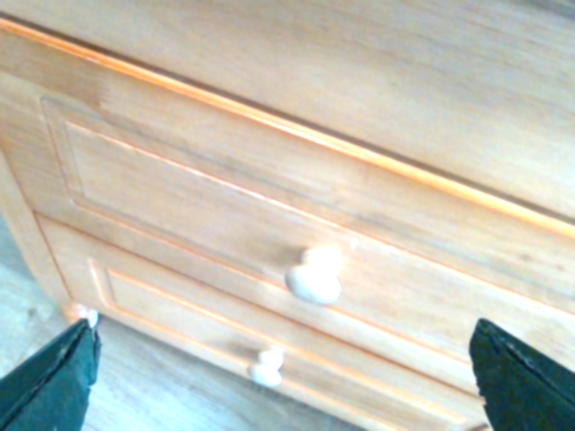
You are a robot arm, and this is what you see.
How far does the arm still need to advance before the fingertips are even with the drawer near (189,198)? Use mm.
121 millimetres.
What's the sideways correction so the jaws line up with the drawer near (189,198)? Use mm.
31 millimetres left.
